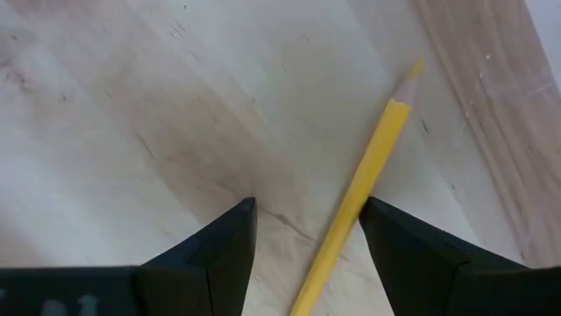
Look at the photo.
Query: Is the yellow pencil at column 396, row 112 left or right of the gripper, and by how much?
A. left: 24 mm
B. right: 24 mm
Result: B.
